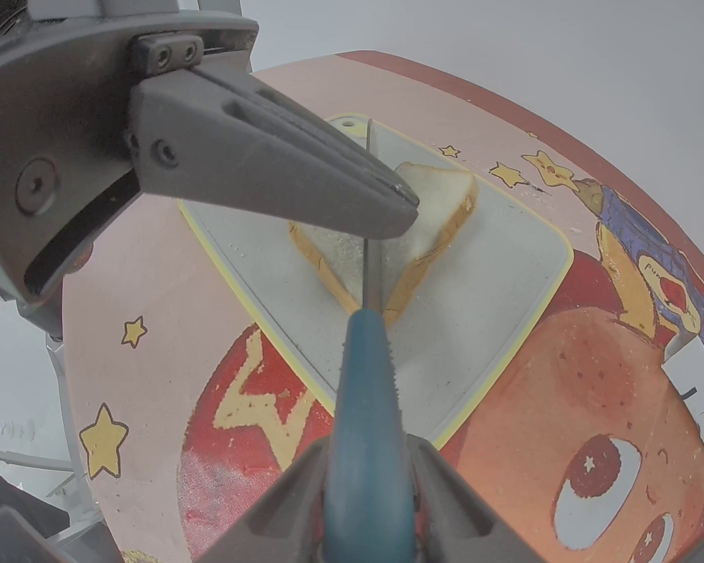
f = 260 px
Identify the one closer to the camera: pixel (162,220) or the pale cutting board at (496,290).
the pale cutting board at (496,290)
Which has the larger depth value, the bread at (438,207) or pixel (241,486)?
the bread at (438,207)
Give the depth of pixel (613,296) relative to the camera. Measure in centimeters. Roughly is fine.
14 cm
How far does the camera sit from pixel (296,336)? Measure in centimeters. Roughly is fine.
13 cm
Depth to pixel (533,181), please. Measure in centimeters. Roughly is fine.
21 cm
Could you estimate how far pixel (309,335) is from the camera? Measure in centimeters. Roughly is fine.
13 cm
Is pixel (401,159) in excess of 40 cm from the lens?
no
